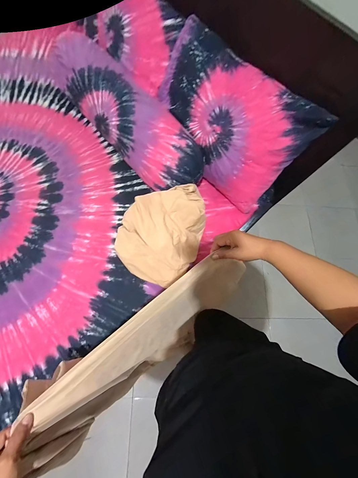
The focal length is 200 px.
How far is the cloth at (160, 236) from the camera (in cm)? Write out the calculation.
Edges: (166, 190), (166, 288)
Physical size: about 36.2 cm
Size in pixels = 288 - 190 = 98 px
Depth = focal length * physical size / size in pixels = 200 * 36.2 / 98 = 73.9 cm
